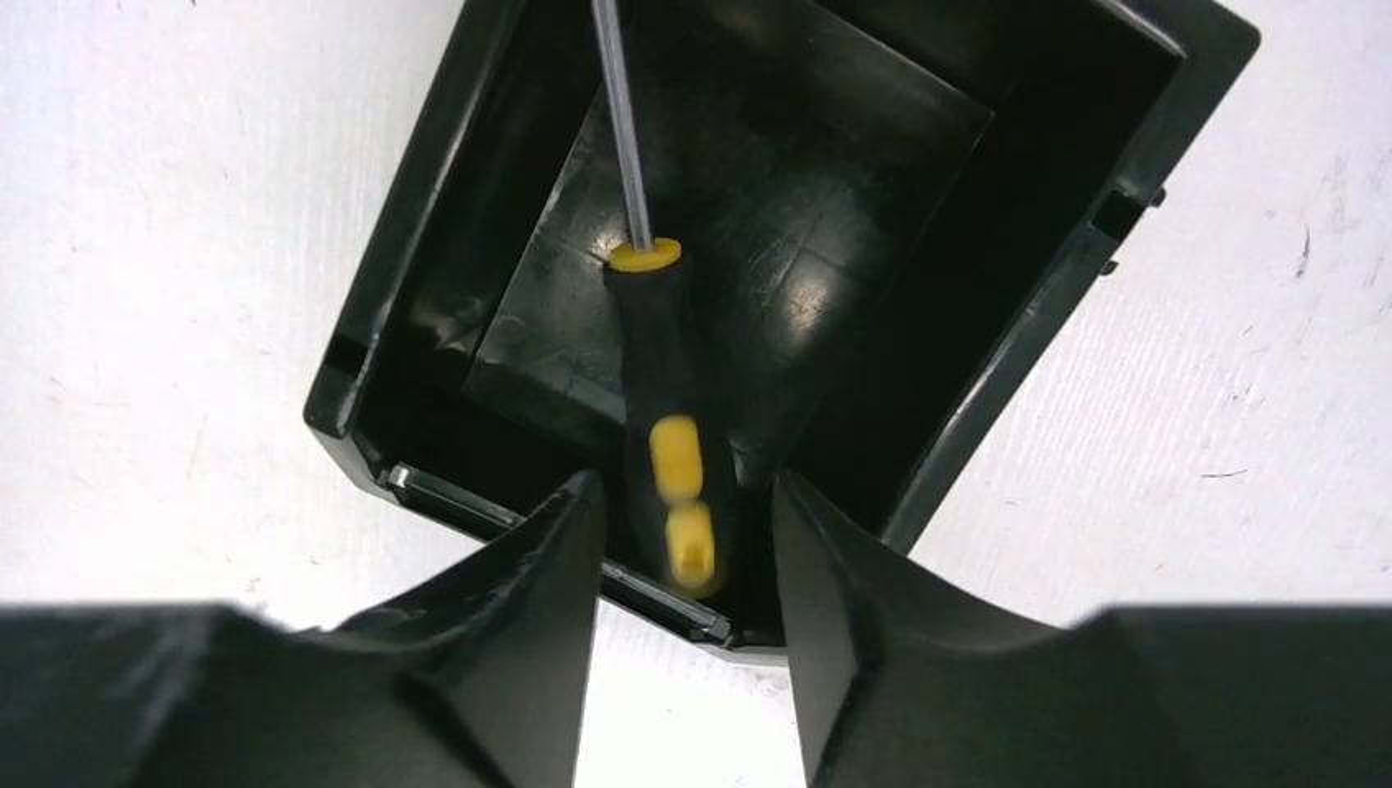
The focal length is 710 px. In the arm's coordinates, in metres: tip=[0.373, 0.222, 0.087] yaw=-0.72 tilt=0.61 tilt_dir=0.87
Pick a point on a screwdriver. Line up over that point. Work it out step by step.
Screwdriver: at (678, 463)
Spot straight below the gripper: (693, 451)
Gap right in the picture ≈ -0.003 m
Gap up in the picture ≈ -0.003 m
Picture right, in the arm's axes = (cos(yaw), sin(yaw)) = (cos(-0.72), sin(-0.72)) = (0.752, -0.659)
Picture up, in the arm's axes = (-sin(yaw), cos(yaw)) = (0.659, 0.752)
Move = gap right × picture right + gap up × picture up = -0.003 × (0.752, -0.659) + (-0.003) × (0.659, 0.752) = (-0.004, 0.000) m
Goal = tip + move = (0.373, 0.222) + (-0.004, 0.000) = (0.369, 0.222) m
Distance to move = √((-0.004)² + 0.000²) = 0.004 m
Lined up before moving (within 0.02 m)? 0.004 < 0.02, so yes
